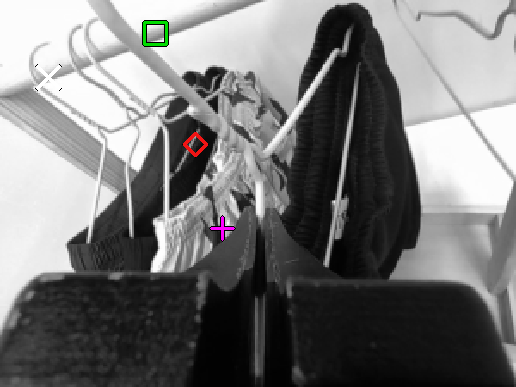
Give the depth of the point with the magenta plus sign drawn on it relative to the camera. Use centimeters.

32.0 centimetres.

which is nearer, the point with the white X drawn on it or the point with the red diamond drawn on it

The point with the white X drawn on it.

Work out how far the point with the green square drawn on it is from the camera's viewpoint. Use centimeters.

23.5 centimetres.

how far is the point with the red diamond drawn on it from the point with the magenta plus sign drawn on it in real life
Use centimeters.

15.5 centimetres.

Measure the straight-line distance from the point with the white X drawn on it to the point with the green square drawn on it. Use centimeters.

13.7 centimetres.

